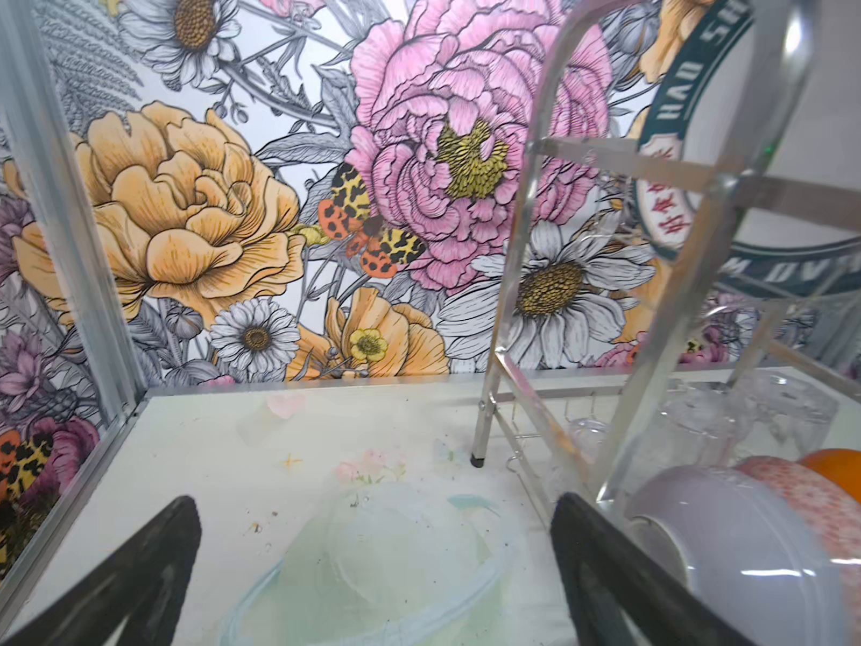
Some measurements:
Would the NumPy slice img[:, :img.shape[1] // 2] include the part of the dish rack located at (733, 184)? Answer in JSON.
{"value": "no"}
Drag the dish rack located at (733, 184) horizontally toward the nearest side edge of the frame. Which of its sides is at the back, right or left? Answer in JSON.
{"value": "left"}
